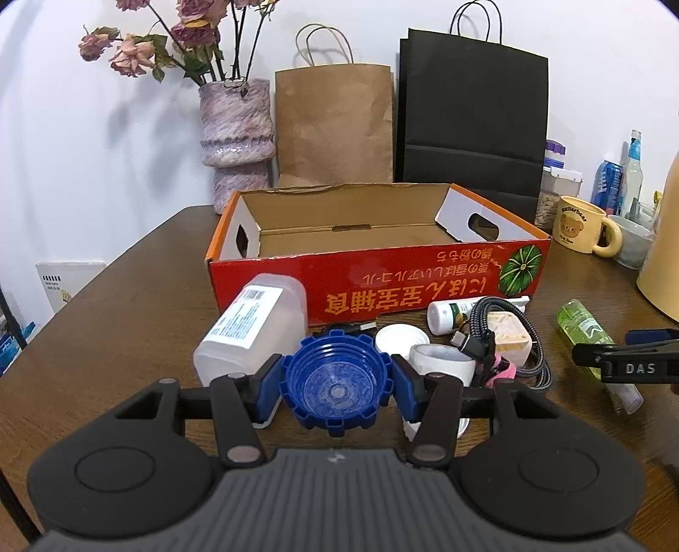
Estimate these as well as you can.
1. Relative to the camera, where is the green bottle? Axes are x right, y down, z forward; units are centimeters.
[22.1, 3.9, 21.6]
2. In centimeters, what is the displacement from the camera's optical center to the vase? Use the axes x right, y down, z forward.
[-16.3, -22.9, 45.5]
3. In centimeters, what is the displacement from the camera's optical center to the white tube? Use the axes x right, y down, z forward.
[9.0, 2.5, 24.3]
